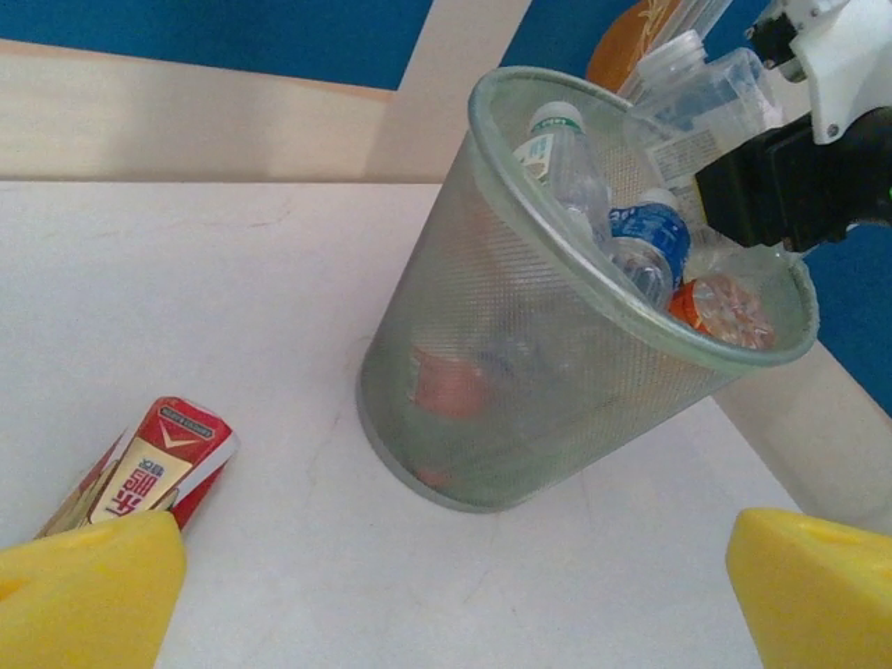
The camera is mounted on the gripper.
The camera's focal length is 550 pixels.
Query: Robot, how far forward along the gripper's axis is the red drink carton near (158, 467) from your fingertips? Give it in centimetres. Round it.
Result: 19
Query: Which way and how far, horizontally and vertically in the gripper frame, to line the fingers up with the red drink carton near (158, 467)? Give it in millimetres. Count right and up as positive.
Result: [-176, -142]
